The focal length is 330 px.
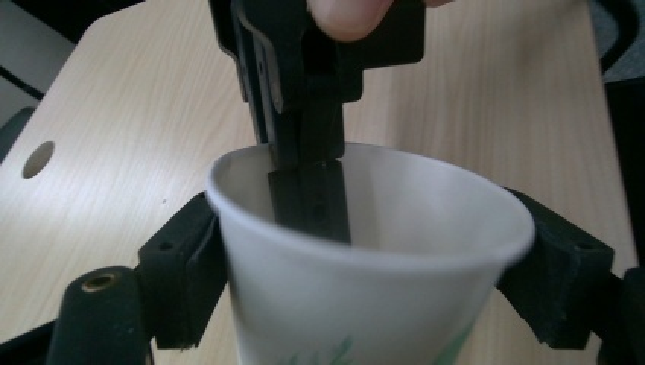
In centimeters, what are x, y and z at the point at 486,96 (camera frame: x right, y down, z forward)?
(9.4, -4.9, 18.7)

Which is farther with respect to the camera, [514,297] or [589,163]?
[589,163]

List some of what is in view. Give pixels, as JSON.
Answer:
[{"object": "white paper cup", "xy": [365, 303]}]

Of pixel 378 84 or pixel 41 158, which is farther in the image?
pixel 41 158

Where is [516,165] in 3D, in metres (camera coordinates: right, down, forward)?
(0.098, -0.008, 0.165)

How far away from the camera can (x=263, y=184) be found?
93mm

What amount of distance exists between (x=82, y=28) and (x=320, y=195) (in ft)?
4.782

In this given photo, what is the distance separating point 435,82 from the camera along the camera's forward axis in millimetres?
205

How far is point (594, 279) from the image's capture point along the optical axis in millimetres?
61

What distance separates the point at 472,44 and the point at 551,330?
0.188m

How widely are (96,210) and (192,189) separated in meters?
0.108

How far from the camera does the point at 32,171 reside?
373 mm

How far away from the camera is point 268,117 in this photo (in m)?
0.095

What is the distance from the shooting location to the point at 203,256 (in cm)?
7.0

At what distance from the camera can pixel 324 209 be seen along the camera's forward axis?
0.090 meters

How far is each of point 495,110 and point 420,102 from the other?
0.042 meters

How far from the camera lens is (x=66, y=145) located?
0.362m

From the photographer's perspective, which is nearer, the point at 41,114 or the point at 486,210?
the point at 486,210
